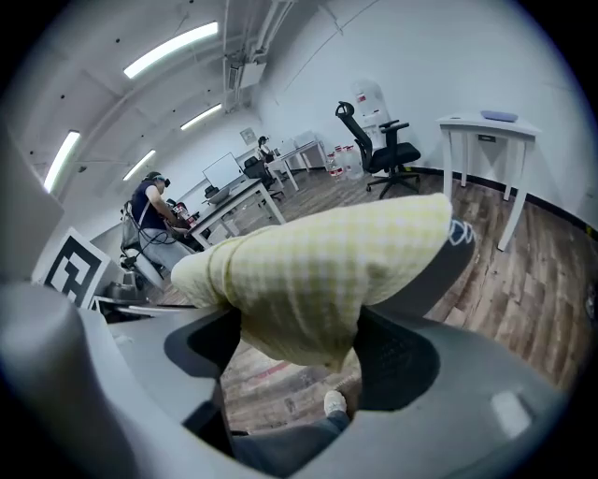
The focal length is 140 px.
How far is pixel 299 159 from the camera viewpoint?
12.560 ft

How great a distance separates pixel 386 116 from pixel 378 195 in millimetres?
1044

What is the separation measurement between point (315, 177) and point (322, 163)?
0.473 m

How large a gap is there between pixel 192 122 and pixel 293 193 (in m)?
3.191

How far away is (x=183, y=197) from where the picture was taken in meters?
3.809

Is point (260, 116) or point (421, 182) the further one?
point (260, 116)

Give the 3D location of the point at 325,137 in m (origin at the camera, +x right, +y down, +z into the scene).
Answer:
(0.548, -1.974, 2.423)

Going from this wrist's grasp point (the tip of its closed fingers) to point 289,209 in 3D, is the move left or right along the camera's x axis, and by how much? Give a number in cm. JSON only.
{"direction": "left", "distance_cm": 13.5}

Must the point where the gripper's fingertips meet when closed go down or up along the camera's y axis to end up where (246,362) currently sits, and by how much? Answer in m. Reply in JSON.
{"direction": "down", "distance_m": 0.791}

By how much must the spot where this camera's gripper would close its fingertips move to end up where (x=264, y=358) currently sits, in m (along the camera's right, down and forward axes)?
(-0.199, 0.709, 0.607)

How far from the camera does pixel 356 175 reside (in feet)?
6.642

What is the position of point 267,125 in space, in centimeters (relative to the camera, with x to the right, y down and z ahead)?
(-97.8, -362.0, 385.2)

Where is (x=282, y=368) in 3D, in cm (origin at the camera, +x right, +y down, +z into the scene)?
(-8.7, 74.8, 63.6)

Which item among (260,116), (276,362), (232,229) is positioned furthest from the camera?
(260,116)

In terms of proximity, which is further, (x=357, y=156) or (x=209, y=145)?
(x=209, y=145)

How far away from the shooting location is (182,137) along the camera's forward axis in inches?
121.02

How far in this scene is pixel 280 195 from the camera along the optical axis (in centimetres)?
312.8

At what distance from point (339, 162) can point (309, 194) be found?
2.375 feet

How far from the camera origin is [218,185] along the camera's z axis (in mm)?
4156

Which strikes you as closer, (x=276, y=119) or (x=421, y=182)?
(x=421, y=182)

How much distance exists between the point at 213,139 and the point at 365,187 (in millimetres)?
4694

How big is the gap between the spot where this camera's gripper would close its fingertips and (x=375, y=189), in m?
1.885

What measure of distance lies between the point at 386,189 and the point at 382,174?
57.6 cm

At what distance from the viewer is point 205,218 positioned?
107.9 centimetres

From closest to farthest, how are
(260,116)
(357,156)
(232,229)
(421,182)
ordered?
(421,182)
(357,156)
(232,229)
(260,116)

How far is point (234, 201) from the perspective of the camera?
114.3 centimetres

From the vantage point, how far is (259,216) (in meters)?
2.651
